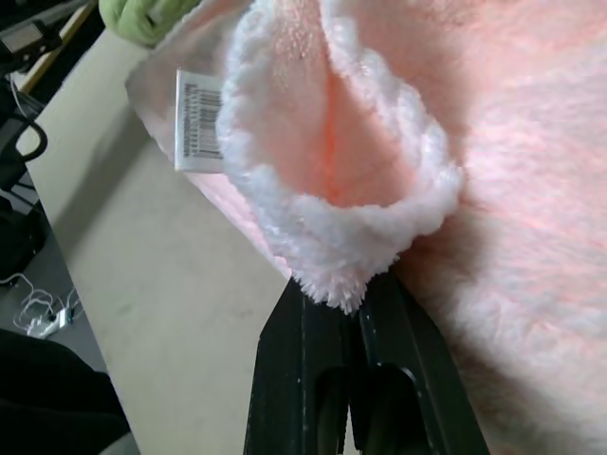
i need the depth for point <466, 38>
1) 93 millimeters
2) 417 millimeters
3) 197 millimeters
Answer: 1)
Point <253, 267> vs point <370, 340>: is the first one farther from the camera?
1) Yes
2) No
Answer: 1)
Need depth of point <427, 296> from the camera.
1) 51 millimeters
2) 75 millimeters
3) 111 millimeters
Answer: 2)
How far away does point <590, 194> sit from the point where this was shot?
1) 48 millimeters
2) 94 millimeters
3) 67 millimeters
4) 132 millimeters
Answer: 3)
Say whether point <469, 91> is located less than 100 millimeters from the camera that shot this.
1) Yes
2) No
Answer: 1)
